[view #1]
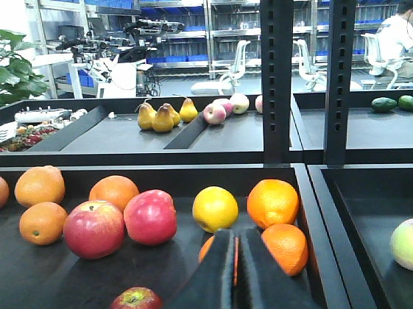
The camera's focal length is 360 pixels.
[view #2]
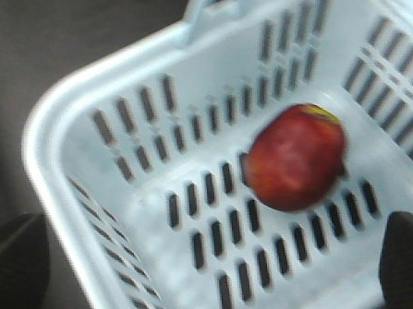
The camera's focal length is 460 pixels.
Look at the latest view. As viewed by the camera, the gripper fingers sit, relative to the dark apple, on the left.
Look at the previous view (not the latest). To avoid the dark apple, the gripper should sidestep right.
